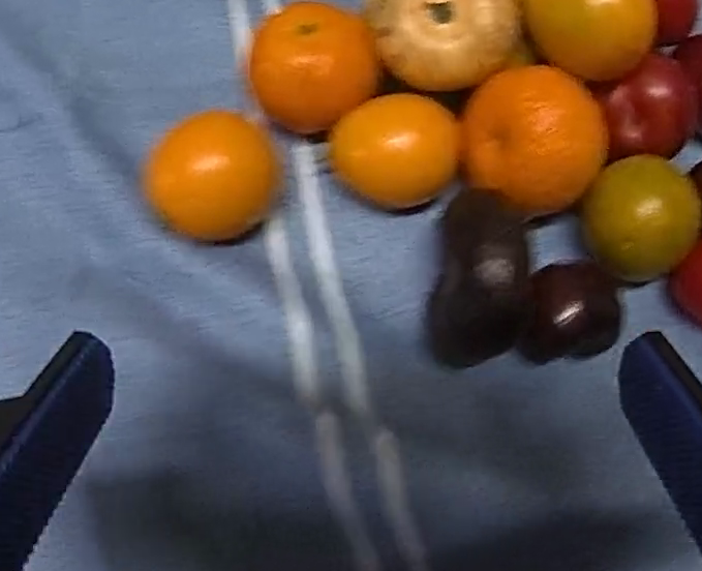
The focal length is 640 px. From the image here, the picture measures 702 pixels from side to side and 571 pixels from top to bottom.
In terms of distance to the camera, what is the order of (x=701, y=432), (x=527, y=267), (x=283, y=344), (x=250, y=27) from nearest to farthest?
(x=701, y=432), (x=527, y=267), (x=283, y=344), (x=250, y=27)

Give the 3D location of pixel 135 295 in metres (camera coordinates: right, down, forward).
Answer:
(-0.064, 0.005, 0.184)

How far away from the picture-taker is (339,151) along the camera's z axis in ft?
0.599

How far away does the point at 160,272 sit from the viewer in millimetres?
187

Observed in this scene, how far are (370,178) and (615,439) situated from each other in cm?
10.7

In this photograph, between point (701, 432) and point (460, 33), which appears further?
point (460, 33)

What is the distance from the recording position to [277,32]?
7.19 inches

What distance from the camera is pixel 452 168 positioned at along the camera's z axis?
0.183 meters

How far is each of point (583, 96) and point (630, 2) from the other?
0.105 ft

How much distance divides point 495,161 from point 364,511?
0.105 m

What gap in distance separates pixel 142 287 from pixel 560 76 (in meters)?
0.140

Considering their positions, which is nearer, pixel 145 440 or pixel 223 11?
pixel 145 440

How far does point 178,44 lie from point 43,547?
177mm

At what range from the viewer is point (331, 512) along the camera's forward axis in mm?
167

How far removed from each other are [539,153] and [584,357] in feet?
0.206

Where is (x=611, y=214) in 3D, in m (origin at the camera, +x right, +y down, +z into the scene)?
(0.075, -0.018, 0.172)

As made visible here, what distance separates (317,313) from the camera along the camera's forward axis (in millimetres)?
185

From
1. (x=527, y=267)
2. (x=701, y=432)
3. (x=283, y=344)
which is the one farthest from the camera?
(x=283, y=344)

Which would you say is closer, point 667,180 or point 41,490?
point 41,490

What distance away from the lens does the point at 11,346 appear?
17.7 cm

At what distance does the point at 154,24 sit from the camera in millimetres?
216

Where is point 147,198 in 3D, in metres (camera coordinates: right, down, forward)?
(-0.065, -0.026, 0.194)

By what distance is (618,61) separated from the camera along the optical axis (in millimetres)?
168
